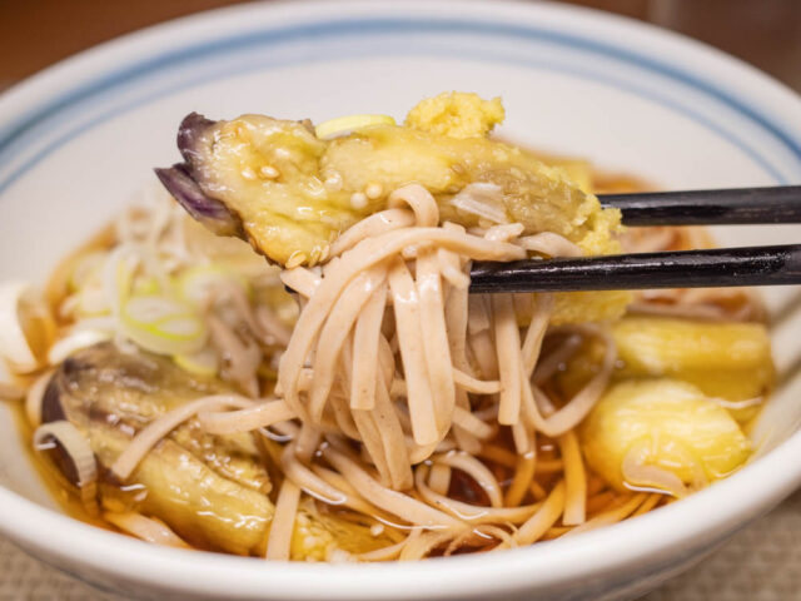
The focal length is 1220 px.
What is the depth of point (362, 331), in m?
0.226
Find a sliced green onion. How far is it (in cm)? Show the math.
Location: (163, 324)
Endpoints: (120, 311), (205, 338)
Size in the image = sqrt((205 - 120)**2 + (338 - 311)**2) = 89 px
Physical size ~ 2.2 cm
Distance = focal length * physical size / size in the image = 1220 * 2.2 / 89 = 30.2 cm
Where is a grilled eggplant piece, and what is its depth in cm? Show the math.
Location: (359, 183)
Endpoints: (157, 172), (618, 217)
Size in the image = sqrt((618 - 157)**2 + (217 - 172)**2) = 463 px
Physical size ~ 8.7 cm
Distance = focal length * physical size / size in the image = 1220 * 8.7 / 463 = 22.9 cm
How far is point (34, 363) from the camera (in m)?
0.286
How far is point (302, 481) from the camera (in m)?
0.262
